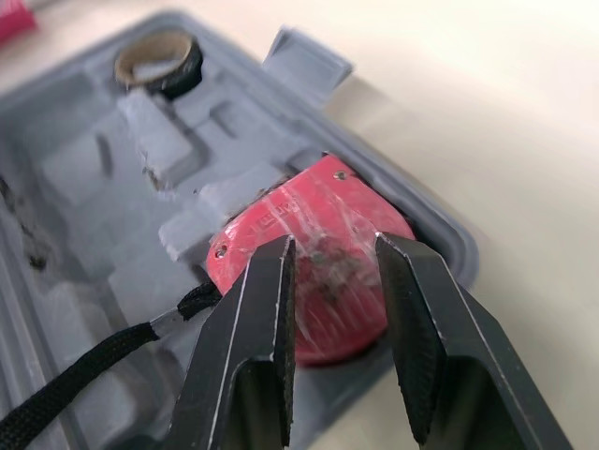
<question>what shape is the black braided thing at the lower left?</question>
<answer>long and thin, like a cord</answer>
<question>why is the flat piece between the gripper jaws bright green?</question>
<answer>it's not green, the piece between the jaws is red.</answer>
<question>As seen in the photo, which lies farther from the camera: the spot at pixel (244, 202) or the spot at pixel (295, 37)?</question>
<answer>The spot at pixel (295, 37).</answer>
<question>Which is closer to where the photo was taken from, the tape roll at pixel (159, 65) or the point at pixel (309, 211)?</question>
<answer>The point at pixel (309, 211).</answer>
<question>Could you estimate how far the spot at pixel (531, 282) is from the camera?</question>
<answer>109 millimeters.</answer>
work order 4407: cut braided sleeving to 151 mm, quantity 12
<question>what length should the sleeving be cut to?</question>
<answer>it should be cut to 151 mm.</answer>
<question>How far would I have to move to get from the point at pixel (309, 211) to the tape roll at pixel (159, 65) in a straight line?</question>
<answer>123 millimeters.</answer>
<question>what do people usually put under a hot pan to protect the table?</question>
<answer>a trivet or pot holder</answer>
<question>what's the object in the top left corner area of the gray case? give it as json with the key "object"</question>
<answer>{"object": "roll of tape"}</answer>
